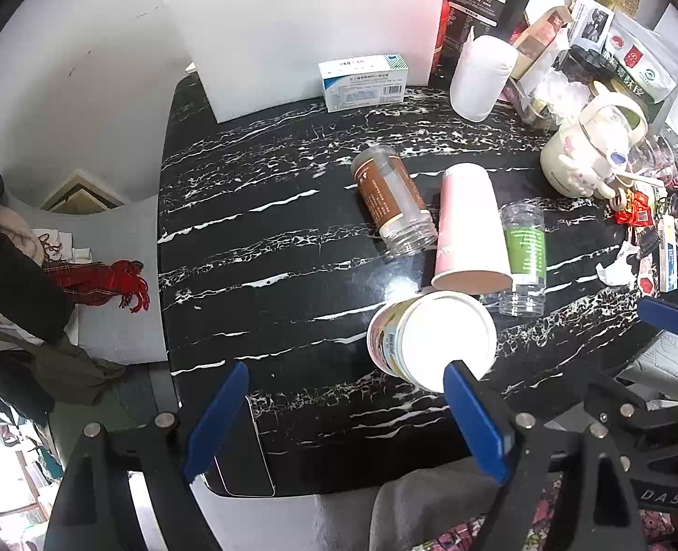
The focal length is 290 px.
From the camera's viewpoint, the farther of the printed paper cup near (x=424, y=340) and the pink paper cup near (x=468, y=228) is the pink paper cup.
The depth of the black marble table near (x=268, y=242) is 35 cm.
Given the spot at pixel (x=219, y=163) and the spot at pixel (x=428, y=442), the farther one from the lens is the spot at pixel (x=219, y=163).
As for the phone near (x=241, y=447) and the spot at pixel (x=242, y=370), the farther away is the phone near (x=241, y=447).
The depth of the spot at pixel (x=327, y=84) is 32 cm.
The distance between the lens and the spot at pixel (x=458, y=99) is 35 cm.
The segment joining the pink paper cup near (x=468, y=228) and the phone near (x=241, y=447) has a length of 36 cm.
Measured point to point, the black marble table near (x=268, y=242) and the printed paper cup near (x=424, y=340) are 25 cm apart.
